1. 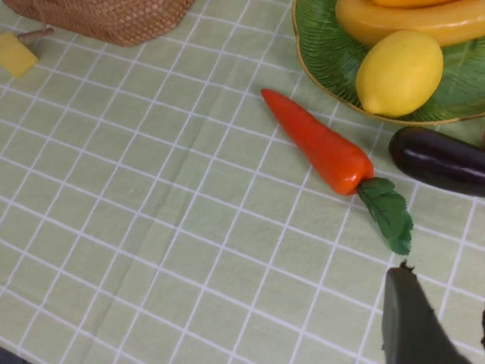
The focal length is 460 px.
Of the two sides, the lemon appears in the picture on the right.
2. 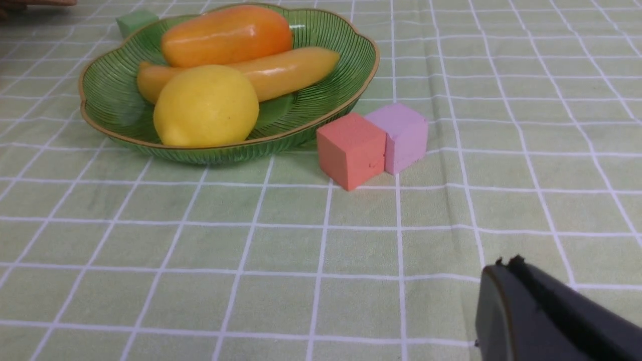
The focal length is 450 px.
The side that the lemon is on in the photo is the left.
